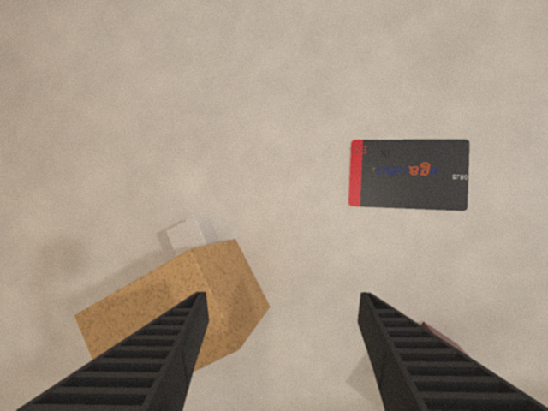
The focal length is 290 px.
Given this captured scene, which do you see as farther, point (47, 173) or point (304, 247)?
point (47, 173)

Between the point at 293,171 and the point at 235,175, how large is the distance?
0.169ft

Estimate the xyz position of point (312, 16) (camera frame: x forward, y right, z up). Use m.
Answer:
(0.248, 0.032, 0.160)

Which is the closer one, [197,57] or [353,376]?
[353,376]

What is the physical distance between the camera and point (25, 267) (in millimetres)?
300

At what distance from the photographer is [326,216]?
0.240 m

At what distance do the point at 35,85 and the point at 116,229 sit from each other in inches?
7.06

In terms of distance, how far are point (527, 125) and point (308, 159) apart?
0.160 metres

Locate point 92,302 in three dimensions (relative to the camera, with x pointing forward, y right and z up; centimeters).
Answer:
(28.2, -17.4, -9.3)

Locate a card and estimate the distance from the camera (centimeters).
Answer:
(409, 174), 22.7 centimeters

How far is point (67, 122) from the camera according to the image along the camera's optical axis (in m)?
0.296

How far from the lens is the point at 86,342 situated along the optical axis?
0.186 meters

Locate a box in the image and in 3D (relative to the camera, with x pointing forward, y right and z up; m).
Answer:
(174, 284), at (0.175, -0.060, -0.047)

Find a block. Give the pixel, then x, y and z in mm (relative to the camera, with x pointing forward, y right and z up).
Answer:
(192, 234), at (233, -65, -23)

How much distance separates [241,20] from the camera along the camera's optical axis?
261 mm

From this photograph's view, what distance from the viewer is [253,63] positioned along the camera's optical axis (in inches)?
10.14

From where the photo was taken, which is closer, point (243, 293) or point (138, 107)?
point (243, 293)

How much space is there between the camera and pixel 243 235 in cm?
25.4

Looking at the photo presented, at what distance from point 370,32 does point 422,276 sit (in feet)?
0.649

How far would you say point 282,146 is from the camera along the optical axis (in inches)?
9.83
